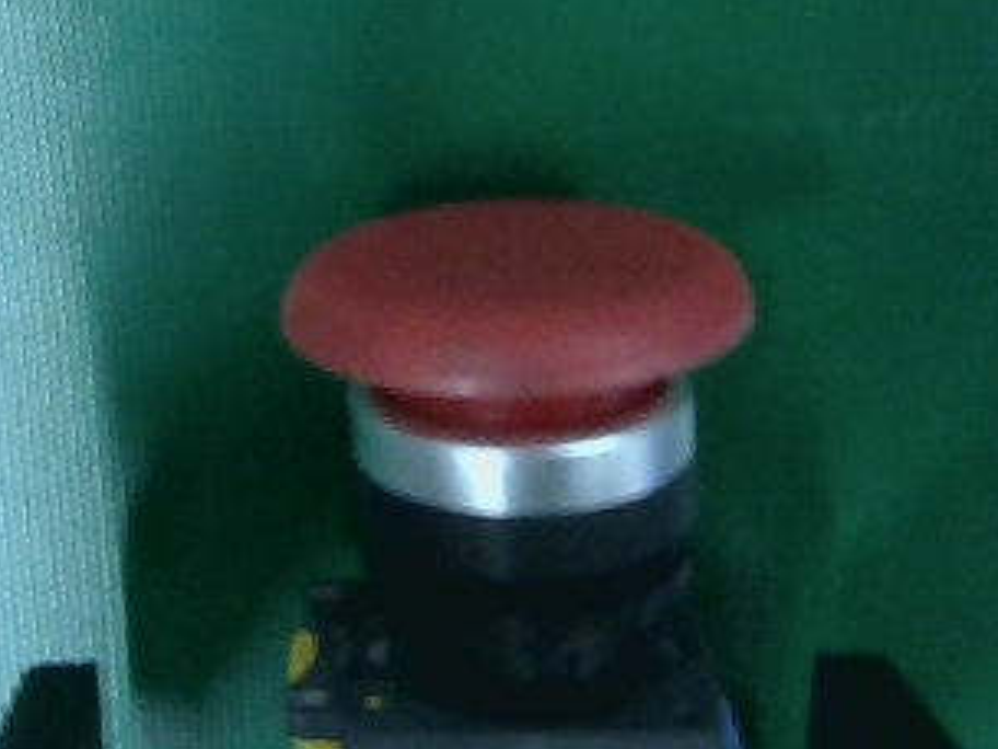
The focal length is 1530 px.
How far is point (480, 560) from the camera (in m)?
0.135
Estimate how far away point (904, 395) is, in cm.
15.3
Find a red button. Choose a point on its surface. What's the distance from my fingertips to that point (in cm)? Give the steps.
Where the fingertips would meet: at (450, 724), depth ~ 16.0 cm
Red button: at (487, 313), depth ~ 13.1 cm
Forward = object depth - fingertip depth = 13.1 - 16.0 = -2.9 cm
Right of the fingertips ~ 0.1 cm
Down from the fingertips ~ -4.6 cm
Distance = sqrt(forward**2 + right**2 + down**2) = sqrt((-2.9)**2 + 0.1**2 + (-4.6)**2) = 5.4 cm
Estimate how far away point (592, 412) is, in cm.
13.4
